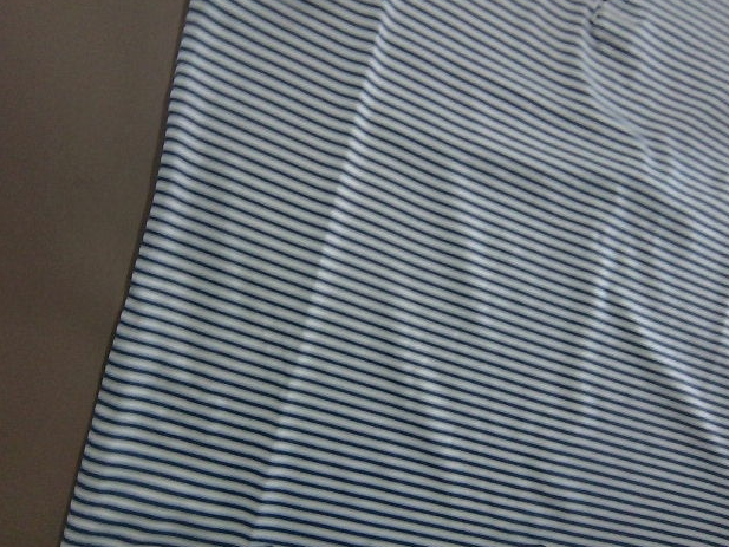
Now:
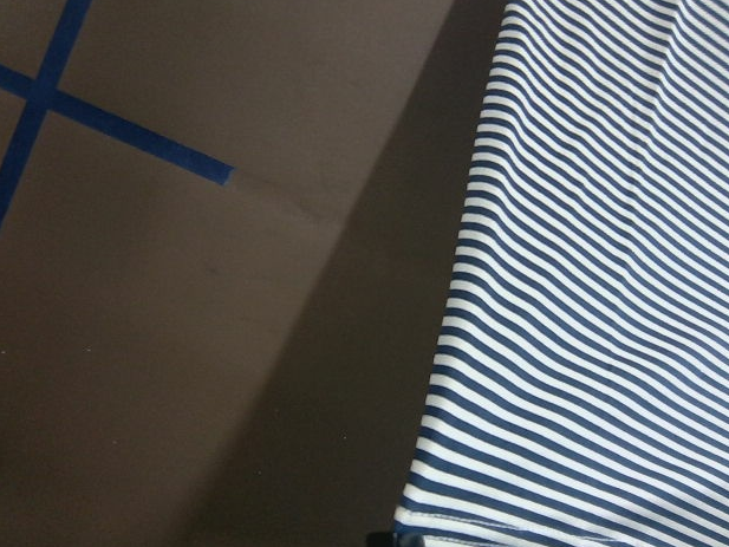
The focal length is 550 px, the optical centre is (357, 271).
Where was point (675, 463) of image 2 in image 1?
out of view
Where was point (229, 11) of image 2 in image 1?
out of view
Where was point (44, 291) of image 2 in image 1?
out of view
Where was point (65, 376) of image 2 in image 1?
out of view
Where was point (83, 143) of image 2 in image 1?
out of view
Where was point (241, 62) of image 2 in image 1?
out of view
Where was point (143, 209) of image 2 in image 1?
out of view
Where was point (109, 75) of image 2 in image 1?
out of view
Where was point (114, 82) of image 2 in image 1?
out of view
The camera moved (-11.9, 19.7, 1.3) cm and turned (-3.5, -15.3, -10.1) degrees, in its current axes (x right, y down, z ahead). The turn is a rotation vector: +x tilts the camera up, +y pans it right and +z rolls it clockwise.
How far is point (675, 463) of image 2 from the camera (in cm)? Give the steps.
Match in image 1: out of view, so can't triangulate
Estimated depth ≈ 23.9 cm
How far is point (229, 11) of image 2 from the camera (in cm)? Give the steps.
Match in image 1: out of view, so can't triangulate
Estimated depth ≈ 25.8 cm
